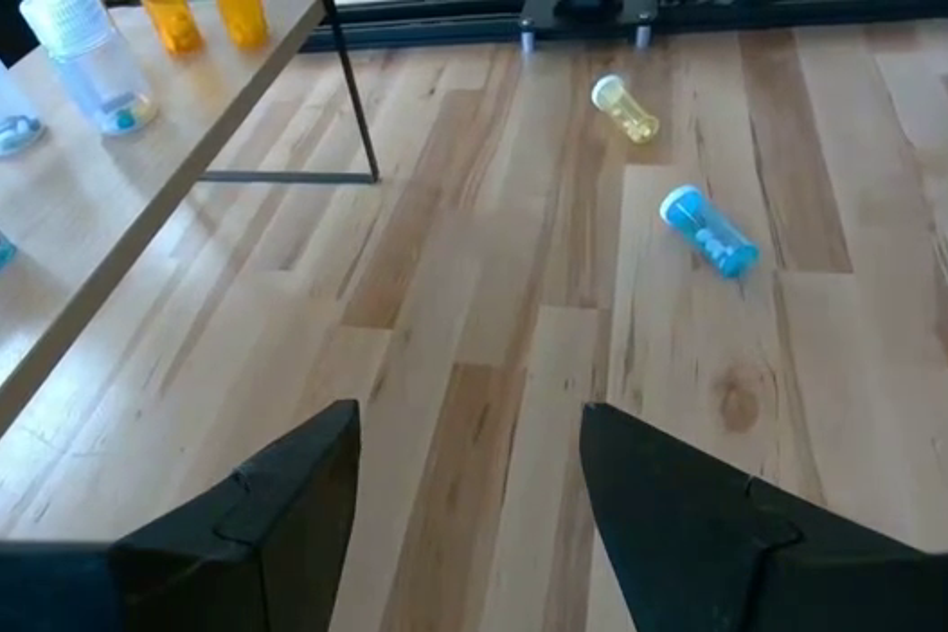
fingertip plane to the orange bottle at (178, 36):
11 in
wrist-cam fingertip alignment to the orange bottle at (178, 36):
left 6 in, up 4 in
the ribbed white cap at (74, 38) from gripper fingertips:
11 in
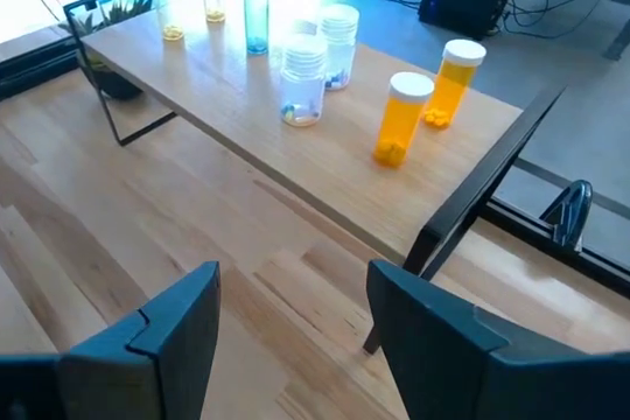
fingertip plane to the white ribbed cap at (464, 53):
7 in
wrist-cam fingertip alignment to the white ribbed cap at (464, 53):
right 5 in, up 3 in
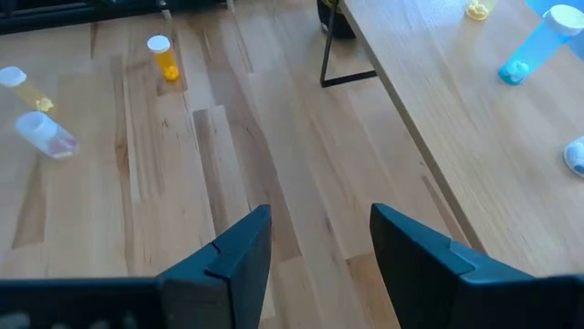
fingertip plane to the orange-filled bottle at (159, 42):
12 in
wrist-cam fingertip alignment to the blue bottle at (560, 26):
right 7 in, up 3 in
